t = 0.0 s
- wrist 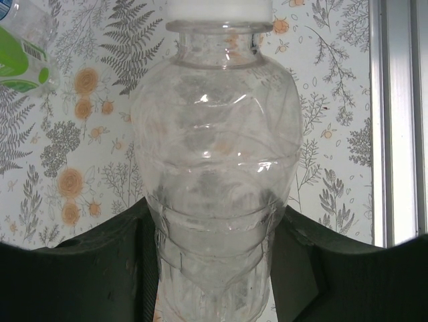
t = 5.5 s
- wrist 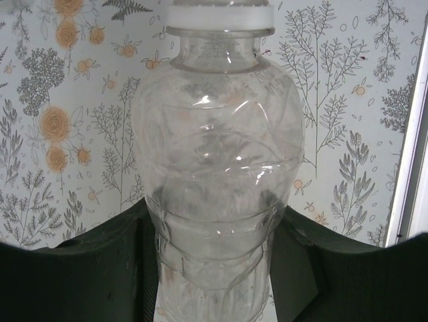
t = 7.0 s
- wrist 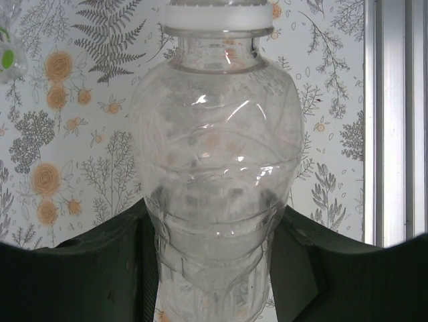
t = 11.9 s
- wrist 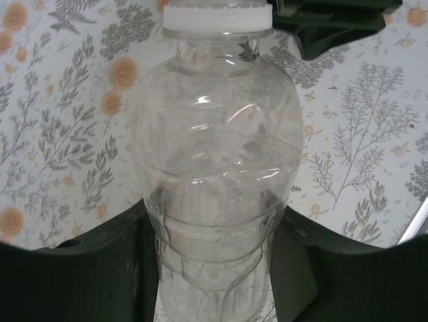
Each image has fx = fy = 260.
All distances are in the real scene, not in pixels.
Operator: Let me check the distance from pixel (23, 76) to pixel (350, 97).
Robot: 43.4 centimetres
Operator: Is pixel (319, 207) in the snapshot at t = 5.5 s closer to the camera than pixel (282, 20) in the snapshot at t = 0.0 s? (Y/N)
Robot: Y
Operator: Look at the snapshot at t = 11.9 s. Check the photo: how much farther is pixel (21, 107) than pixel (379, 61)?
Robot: 8.3 centimetres
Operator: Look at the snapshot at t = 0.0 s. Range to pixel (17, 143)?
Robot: 39.1 centimetres
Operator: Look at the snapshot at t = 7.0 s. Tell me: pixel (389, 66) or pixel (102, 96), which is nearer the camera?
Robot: pixel (389, 66)
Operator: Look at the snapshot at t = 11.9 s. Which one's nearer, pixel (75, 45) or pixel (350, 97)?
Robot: pixel (350, 97)
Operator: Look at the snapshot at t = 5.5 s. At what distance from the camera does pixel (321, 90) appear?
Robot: 25.6 centimetres
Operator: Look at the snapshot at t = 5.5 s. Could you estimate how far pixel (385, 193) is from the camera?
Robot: 25.1 centimetres
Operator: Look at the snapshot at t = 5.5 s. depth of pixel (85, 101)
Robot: 30.5 centimetres
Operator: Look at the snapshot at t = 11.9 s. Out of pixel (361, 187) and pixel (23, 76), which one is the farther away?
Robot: pixel (23, 76)
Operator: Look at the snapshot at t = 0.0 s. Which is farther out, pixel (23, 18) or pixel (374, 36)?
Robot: pixel (23, 18)
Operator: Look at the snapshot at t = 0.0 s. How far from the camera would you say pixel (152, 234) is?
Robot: 11.5 centimetres
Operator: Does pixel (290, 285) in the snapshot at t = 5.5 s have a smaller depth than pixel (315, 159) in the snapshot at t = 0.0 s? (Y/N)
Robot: Y
